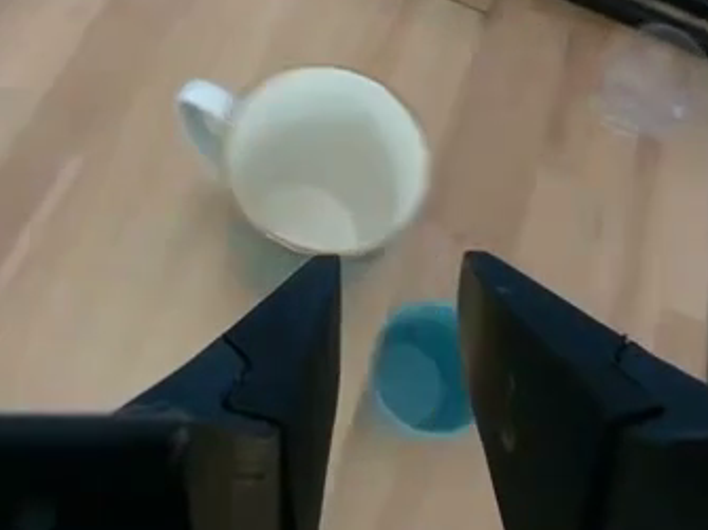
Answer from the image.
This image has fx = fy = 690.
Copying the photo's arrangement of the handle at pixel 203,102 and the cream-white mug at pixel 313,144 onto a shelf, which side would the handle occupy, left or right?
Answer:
left
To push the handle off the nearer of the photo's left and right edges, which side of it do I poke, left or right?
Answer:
right
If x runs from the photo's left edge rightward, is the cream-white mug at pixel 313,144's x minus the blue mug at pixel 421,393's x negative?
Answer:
yes
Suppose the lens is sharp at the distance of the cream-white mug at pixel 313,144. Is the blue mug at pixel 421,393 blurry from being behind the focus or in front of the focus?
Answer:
behind the focus
